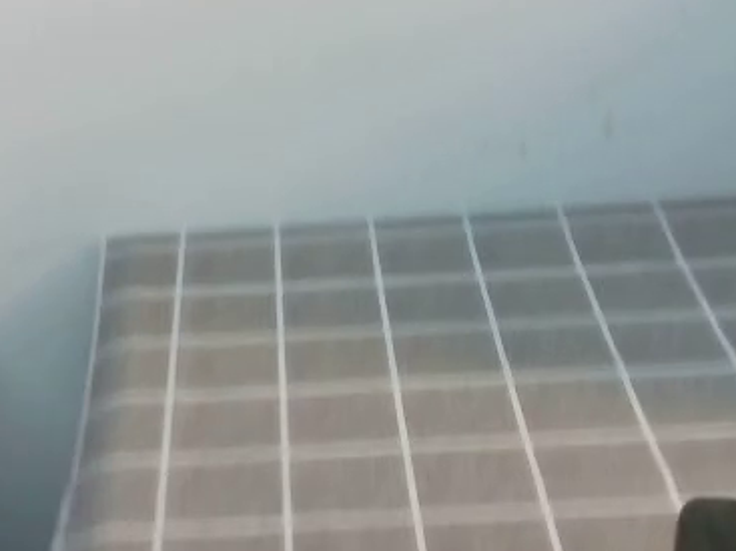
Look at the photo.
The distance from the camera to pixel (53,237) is 635 mm.
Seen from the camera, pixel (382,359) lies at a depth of 548 mm.
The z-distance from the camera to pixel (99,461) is 493 mm.
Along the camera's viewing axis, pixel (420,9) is 583 mm out.
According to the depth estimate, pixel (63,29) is 570 mm from the camera.
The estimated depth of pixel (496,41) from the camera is 596 mm.
